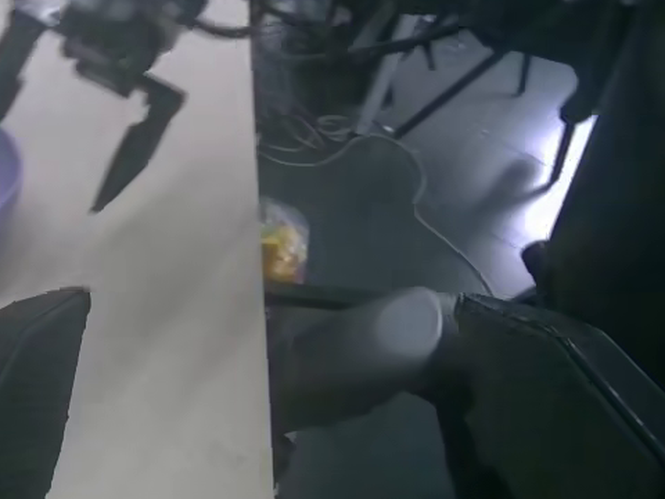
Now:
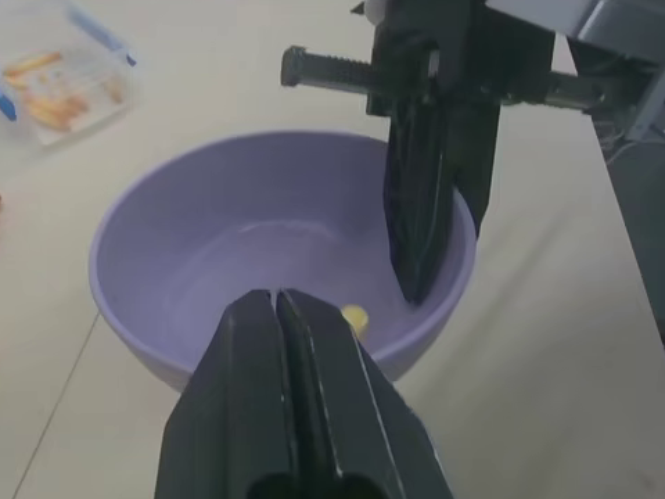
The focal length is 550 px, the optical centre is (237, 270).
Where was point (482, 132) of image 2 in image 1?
moved
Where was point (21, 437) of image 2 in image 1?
out of view
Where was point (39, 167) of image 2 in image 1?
out of view
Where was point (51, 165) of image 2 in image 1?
out of view
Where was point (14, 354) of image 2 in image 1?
out of view
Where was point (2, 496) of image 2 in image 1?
out of view
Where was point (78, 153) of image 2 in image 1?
out of view
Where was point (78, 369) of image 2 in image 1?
out of view
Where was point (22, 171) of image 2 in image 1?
out of view
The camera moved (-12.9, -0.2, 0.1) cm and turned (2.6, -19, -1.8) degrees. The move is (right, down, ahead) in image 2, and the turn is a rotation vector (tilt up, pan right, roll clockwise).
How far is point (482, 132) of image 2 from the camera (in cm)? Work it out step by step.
Same point in image 1: it moved, so can't triangulate
Depth ≈ 18.3 cm
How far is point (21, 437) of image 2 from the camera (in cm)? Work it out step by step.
Same point in image 1: out of view, so can't triangulate
Depth ≈ 32.0 cm
